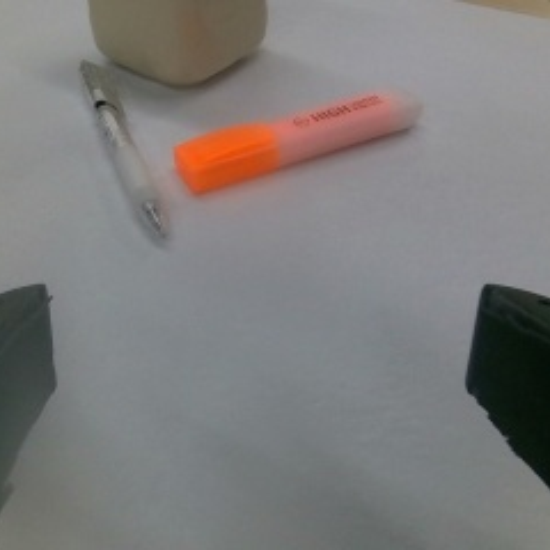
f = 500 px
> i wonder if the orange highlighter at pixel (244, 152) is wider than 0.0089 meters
yes
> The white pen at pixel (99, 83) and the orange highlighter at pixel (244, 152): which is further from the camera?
white pen
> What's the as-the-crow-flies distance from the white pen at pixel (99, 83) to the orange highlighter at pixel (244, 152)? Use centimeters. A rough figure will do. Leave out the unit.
10
